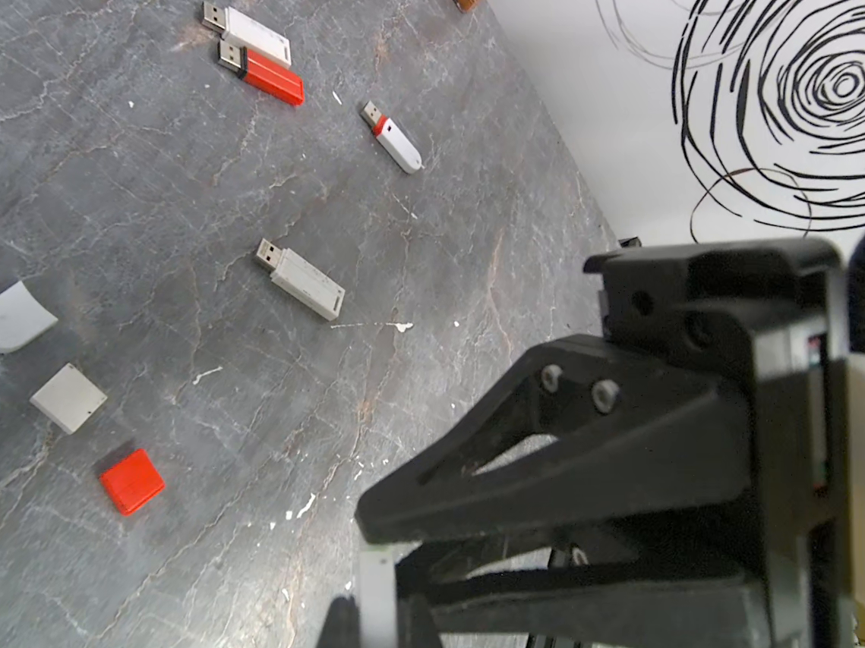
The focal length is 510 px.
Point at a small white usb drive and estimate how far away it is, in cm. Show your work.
Pixel: (383, 125)
Edge pixels: (364, 106), (418, 170)
Size in the image = √((418 − 364)² + (170 − 106)²) = 84 px
True size ≈ 5.6 cm
Distance = focal length × true size / size in the image = 510 × 5.6 / 84 = 34.0 cm
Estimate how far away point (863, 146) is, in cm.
53.2
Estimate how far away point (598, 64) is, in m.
0.600
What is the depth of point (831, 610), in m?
0.114
